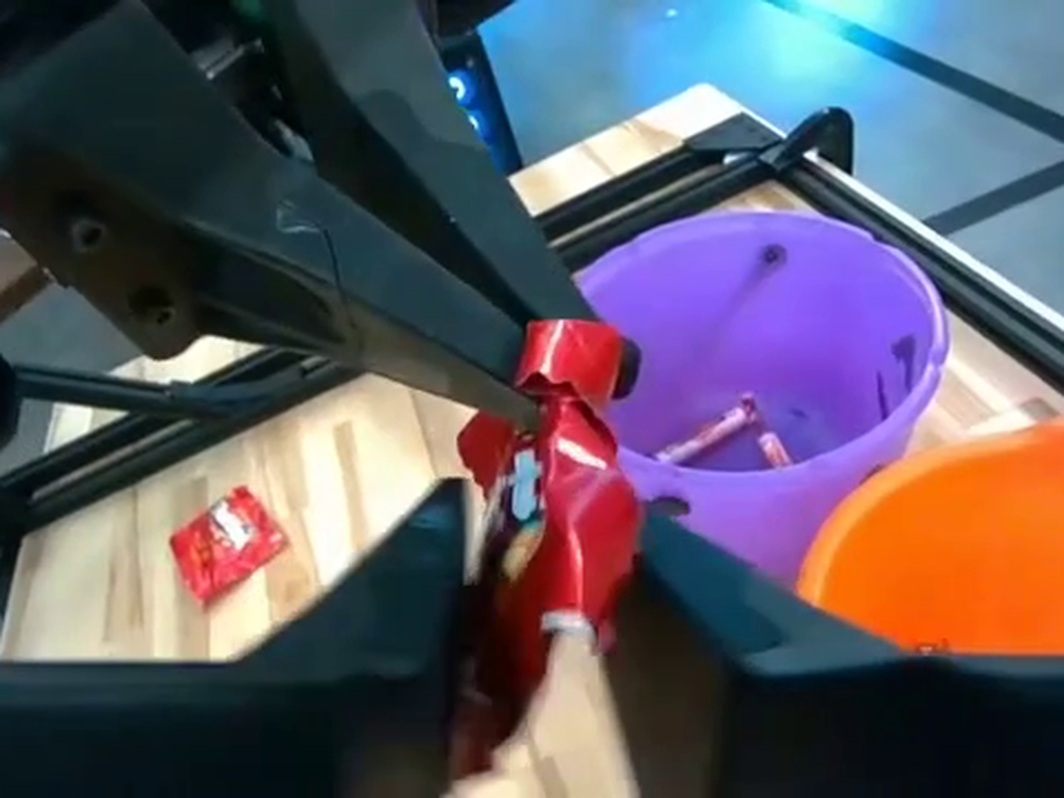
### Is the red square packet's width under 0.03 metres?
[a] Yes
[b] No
[b]

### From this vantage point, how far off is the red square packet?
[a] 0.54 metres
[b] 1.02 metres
[a]

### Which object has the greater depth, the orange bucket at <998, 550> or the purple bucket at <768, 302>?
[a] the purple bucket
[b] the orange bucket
[a]

